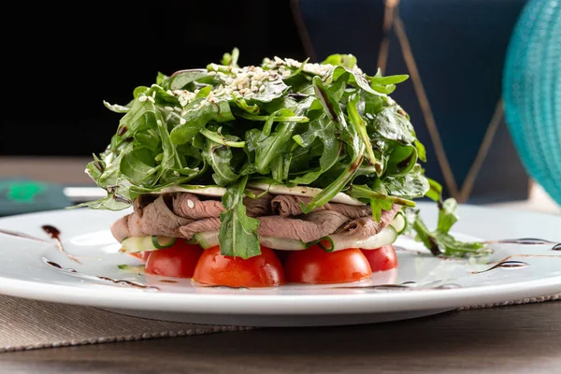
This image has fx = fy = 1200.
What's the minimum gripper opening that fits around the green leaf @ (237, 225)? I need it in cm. Roughly 1.3 cm.
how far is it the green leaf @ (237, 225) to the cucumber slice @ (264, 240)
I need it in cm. Best guess: 1.8 cm.
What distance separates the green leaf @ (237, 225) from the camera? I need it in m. Roughly 0.419 m.
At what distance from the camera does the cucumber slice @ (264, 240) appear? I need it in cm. 43.3 cm from the camera.
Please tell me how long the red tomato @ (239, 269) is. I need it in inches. It's 1.2 in long.
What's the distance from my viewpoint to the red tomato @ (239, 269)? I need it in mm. Depth: 428 mm.
